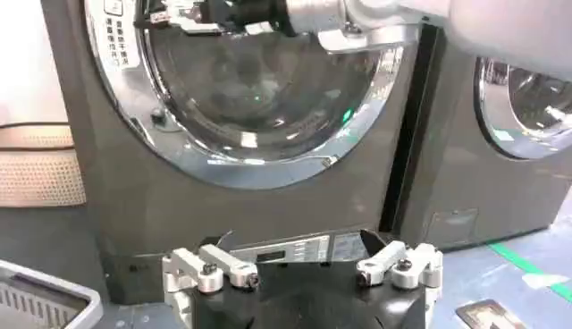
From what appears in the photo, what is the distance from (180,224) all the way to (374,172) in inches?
18.31

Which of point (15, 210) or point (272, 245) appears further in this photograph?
point (15, 210)

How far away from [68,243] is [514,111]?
4.086 feet

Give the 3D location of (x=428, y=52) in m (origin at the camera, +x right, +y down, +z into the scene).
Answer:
(0.316, -0.258, 0.653)

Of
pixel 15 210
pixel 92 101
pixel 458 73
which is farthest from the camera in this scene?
pixel 15 210

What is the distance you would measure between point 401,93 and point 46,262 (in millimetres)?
976

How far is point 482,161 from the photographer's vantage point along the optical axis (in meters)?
0.79

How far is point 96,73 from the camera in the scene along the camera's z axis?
1.488 ft

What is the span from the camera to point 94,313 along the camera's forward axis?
1.213 ft

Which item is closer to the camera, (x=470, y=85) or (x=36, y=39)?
(x=470, y=85)

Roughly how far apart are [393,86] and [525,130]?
405mm

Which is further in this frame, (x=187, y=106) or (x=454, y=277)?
(x=454, y=277)

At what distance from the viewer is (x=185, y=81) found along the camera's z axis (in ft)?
1.69

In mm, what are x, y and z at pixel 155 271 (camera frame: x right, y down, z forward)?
(-276, 216, 615)

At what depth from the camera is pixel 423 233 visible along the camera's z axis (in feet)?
2.68

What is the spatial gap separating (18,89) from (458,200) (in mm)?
1603

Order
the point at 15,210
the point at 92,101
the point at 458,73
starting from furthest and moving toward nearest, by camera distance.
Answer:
the point at 15,210
the point at 458,73
the point at 92,101

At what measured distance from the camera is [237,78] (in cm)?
54.7

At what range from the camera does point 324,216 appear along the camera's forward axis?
0.72 metres

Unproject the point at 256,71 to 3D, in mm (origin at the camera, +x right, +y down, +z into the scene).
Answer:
(-56, -182, 556)

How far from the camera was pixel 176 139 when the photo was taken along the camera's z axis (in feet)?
1.67

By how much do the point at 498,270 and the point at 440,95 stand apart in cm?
52.4

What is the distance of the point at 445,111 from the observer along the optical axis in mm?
690
